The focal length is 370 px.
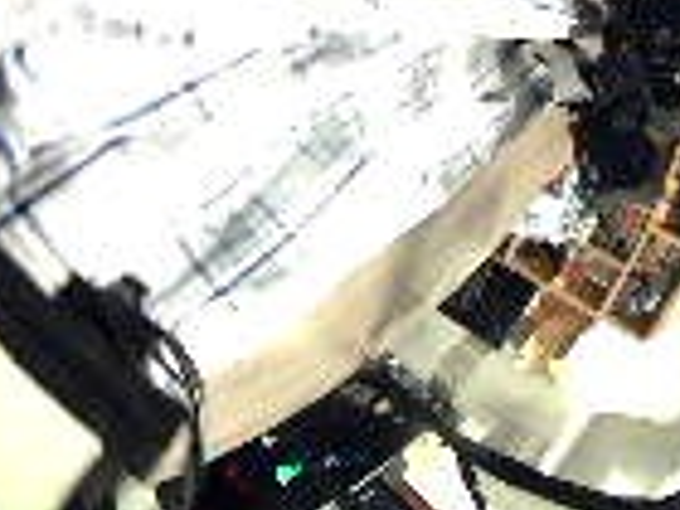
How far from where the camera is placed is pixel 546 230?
63.15 inches

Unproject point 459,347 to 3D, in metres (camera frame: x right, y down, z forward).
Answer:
(0.165, 0.132, 0.528)

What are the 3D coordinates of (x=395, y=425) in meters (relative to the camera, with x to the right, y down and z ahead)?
(0.096, 0.274, 0.602)

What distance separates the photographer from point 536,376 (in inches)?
19.30

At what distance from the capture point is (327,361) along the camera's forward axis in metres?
0.34

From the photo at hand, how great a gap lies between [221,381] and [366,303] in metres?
0.13

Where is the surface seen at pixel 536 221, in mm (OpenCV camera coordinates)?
(869, -99, 1592)

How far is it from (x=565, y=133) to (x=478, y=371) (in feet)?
1.43

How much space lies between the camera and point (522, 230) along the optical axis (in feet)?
5.38

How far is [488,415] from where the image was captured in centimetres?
48.8

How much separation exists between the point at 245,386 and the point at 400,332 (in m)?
0.21

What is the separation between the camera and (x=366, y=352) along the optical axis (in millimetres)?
394

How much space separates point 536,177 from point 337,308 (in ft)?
1.42

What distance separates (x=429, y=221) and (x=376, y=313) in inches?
3.72

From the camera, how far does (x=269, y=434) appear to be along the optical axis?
51.8 centimetres

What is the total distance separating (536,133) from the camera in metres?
0.45

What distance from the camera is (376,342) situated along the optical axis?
1.293 ft
